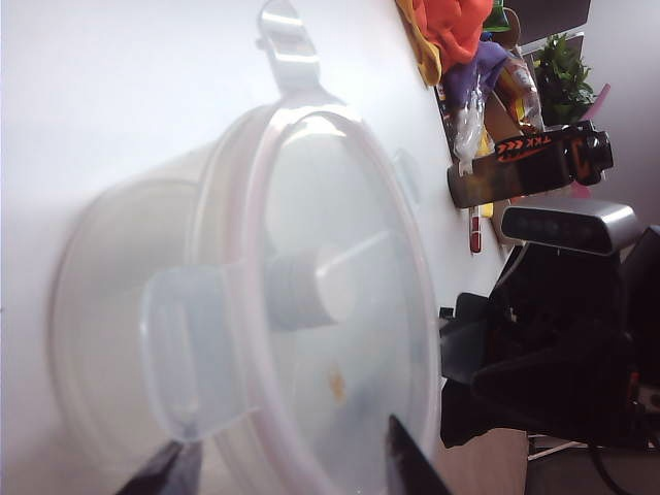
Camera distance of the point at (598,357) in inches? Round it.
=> ~9 inches
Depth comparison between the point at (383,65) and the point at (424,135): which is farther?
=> The point at (424,135)
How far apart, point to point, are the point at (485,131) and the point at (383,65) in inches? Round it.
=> ~14 inches
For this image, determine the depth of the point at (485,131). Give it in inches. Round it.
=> ~32 inches
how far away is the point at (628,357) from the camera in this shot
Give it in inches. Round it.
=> ~9 inches
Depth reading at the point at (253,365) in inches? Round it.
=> ~4 inches
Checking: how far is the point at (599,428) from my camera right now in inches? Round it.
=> ~9 inches
